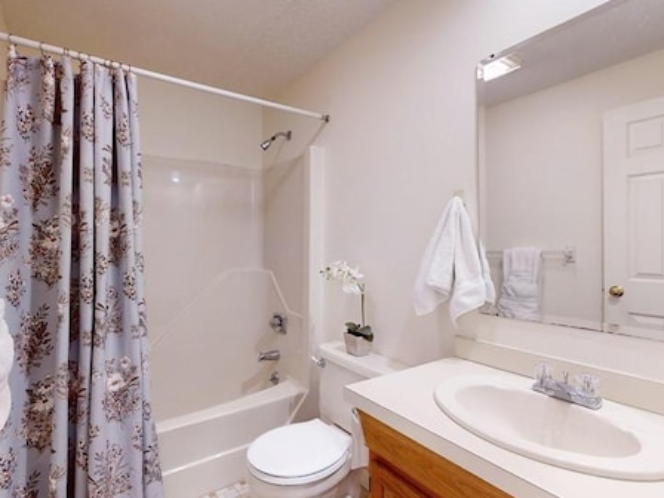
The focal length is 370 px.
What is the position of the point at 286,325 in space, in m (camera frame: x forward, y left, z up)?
(2.36, 0.30, -0.49)

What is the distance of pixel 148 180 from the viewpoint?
2261 millimetres

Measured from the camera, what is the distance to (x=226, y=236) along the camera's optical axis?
2587 mm

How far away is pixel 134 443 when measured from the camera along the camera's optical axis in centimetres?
135

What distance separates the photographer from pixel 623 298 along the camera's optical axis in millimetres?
1059

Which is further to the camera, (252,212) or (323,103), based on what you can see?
(252,212)

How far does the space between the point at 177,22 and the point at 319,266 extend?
4.67ft

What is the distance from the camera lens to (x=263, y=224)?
273cm

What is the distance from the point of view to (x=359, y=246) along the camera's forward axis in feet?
6.11

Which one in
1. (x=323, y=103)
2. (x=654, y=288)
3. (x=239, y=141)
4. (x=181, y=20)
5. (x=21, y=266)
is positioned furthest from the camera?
(x=239, y=141)

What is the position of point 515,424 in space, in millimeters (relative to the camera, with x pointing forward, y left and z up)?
(1074, -517, -498)

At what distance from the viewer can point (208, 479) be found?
1.78m

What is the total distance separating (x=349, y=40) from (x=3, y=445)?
219 cm

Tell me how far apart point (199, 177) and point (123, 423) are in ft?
5.29

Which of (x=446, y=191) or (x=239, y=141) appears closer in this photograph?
(x=446, y=191)

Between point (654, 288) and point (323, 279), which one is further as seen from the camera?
point (323, 279)

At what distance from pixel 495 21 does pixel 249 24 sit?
3.66ft

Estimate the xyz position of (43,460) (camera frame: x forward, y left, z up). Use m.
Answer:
(1.26, 1.02, -0.74)

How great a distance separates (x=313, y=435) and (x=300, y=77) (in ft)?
6.61

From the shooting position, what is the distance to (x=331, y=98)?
6.73 ft

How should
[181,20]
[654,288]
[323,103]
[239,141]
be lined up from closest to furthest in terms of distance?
[654,288], [181,20], [323,103], [239,141]

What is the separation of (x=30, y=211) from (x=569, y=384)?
1.80 meters

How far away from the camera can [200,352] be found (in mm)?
2358
